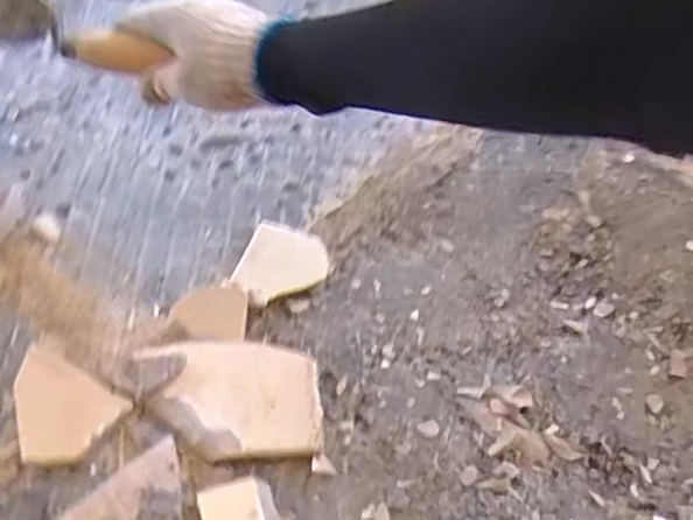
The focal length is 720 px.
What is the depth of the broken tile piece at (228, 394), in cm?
51.6
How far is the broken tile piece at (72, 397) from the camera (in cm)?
50.8
